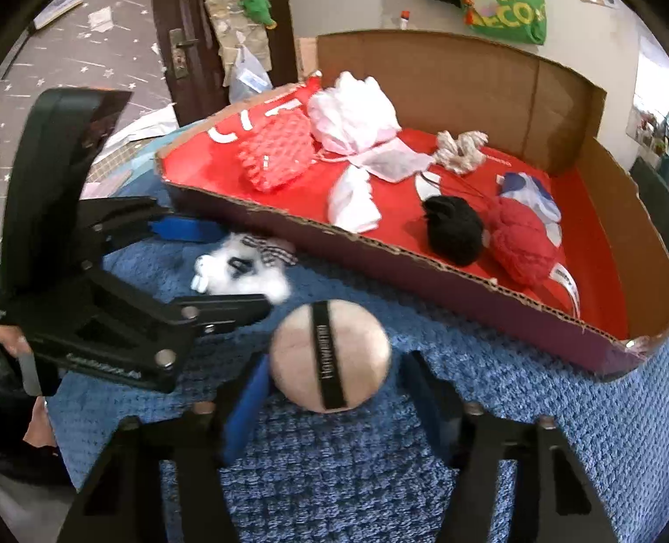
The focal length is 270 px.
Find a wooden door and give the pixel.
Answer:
(182,40)

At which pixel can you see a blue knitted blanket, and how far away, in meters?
[497,370], 0.104 meters

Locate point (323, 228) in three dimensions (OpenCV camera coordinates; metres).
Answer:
(-0.005, -0.018, 0.115)

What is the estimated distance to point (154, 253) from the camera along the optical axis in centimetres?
18.4

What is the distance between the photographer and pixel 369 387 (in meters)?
0.101

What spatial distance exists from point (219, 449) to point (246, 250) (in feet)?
0.401

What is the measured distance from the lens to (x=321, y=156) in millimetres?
249

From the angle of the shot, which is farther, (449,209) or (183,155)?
(183,155)

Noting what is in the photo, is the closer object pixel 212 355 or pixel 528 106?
pixel 212 355

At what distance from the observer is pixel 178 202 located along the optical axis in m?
0.207

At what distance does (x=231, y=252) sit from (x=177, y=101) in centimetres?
118.5

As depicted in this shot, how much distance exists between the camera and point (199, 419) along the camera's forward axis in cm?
6.5

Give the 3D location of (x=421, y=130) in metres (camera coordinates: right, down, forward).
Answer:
(0.110, -0.182, 0.298)

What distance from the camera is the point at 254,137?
18.5cm

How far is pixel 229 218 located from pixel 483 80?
29.8 cm

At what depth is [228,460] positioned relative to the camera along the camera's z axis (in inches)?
2.31

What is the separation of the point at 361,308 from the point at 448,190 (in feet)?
0.448

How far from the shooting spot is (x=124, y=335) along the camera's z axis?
0.251 ft

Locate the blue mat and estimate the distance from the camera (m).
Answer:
(384, 465), 0.084 m

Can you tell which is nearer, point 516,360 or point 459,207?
point 516,360
